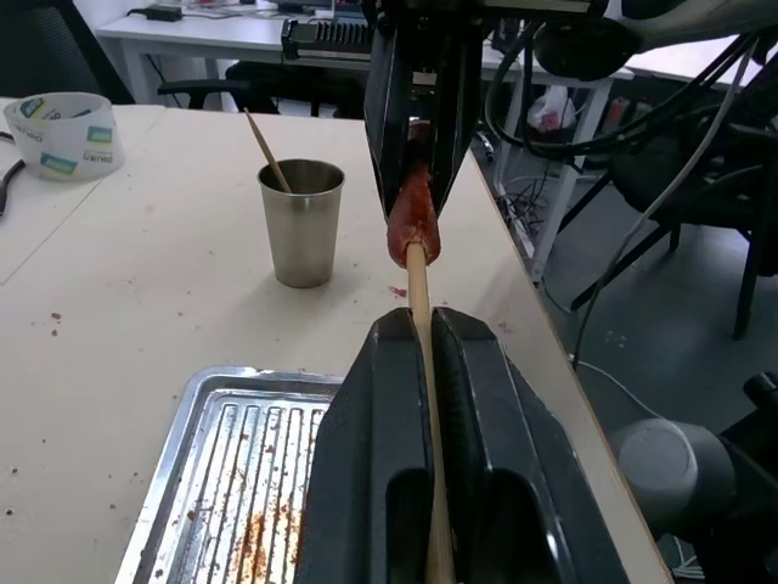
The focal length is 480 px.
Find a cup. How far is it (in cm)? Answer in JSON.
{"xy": [302, 222], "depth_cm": 34.6}
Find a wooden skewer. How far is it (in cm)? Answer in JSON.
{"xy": [419, 298], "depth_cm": 10.3}
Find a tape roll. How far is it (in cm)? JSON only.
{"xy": [61, 135], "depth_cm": 49.2}
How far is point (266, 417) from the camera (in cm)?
27.1
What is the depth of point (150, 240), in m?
0.416
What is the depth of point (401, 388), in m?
0.067
